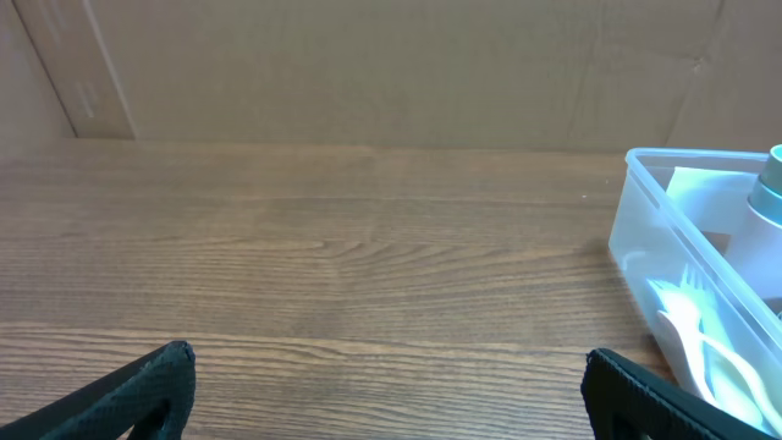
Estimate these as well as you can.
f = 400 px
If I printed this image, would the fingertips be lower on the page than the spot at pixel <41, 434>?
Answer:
no
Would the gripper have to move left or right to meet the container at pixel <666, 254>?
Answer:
right
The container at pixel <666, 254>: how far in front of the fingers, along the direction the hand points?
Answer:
6.6 inches
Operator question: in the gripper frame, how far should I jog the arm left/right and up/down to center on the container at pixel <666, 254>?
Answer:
right 7.6 inches and down 2.8 inches
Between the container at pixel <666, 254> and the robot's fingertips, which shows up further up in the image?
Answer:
the container at pixel <666, 254>
